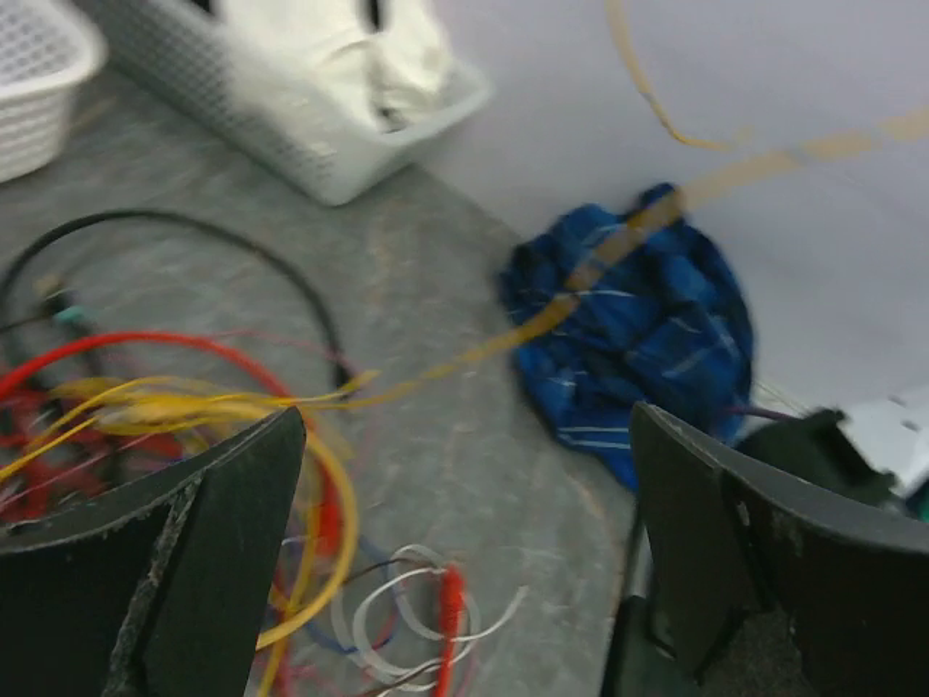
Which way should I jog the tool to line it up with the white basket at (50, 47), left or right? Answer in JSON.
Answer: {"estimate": "left"}
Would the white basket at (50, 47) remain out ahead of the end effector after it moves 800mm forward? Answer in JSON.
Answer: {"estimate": false}
